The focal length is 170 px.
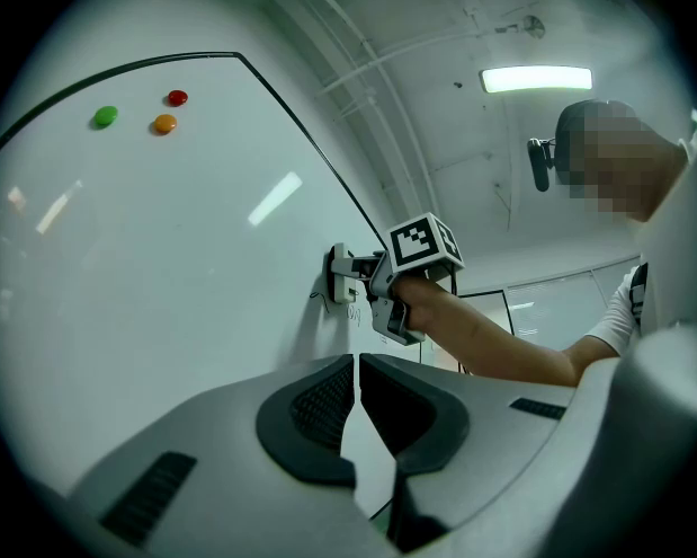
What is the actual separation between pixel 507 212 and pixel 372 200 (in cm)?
226.7

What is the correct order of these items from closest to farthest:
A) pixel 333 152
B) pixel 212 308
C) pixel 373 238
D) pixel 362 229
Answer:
pixel 212 308
pixel 362 229
pixel 373 238
pixel 333 152

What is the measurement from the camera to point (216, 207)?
167mm

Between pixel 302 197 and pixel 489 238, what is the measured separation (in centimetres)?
283.6

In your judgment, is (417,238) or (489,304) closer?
(417,238)

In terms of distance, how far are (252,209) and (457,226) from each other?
120.23 inches

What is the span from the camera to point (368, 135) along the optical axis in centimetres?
161.2

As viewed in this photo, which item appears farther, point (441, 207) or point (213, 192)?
point (441, 207)

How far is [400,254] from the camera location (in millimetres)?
199

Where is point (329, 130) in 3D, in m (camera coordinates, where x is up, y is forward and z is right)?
(1.235, 1.134, -0.166)

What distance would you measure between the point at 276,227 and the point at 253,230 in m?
0.04

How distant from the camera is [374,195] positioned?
182.1 cm

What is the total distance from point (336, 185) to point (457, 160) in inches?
89.26

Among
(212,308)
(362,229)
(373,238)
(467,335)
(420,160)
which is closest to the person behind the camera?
(212,308)

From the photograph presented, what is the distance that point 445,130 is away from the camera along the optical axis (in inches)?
54.89

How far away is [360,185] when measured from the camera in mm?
1528

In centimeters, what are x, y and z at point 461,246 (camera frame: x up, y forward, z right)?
(49.1, 226.1, 170.4)

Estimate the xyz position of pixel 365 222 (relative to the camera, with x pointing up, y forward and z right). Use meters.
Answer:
(0.168, 0.488, 0.050)

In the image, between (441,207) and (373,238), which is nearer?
(373,238)

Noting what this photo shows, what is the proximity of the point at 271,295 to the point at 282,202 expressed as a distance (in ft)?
0.49

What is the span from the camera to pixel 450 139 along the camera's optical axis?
1.46 m

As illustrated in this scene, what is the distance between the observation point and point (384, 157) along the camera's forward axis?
1.64 metres

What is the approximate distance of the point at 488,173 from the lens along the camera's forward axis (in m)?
1.64
